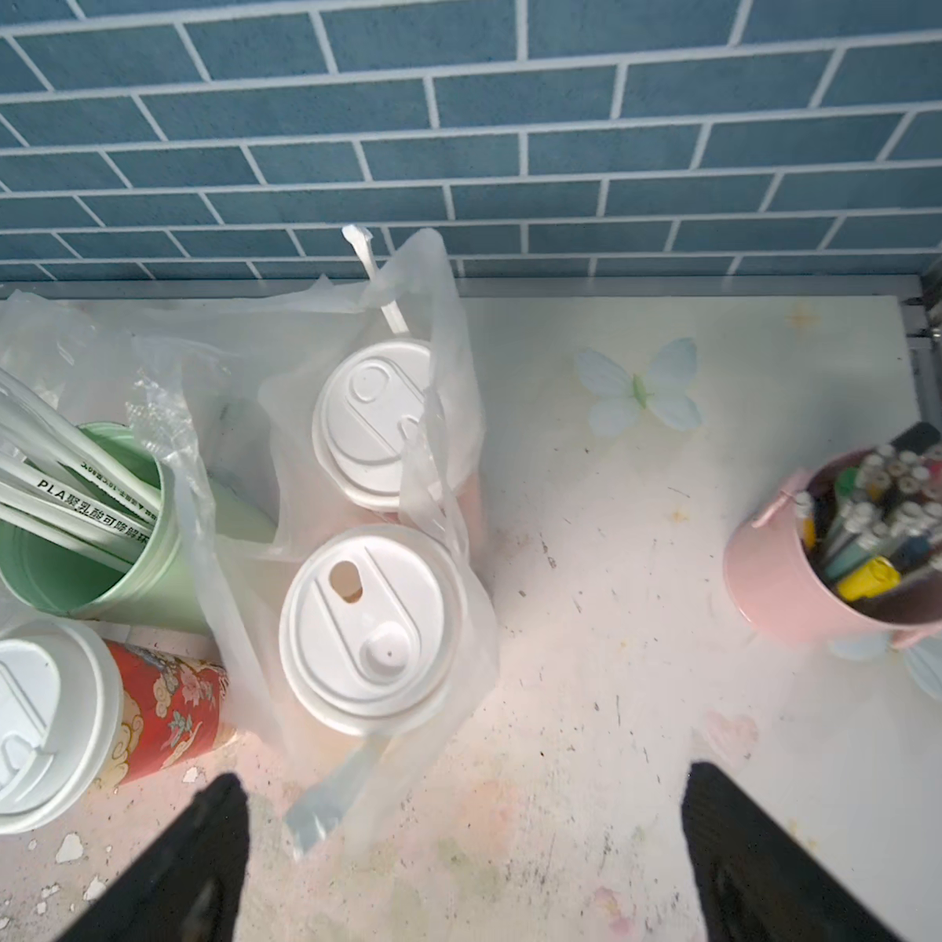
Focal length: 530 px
How far do the fingertips need to slide left or right to match up with the pink cup at (x=793, y=610)?
(1) right by 8 inches
(2) left by 8 inches

1

How far forward along the gripper's axis does the pink cup at (x=793, y=610) sit relative to the gripper's fingertips?
(1) 8 inches
(2) 5 inches
(3) 3 inches
(4) 2 inches

1

how far r the fingers from the mint-green cup at (x=49, y=577)
(1) 18 inches
(2) 9 inches
(3) 26 inches
(4) 13 inches

4

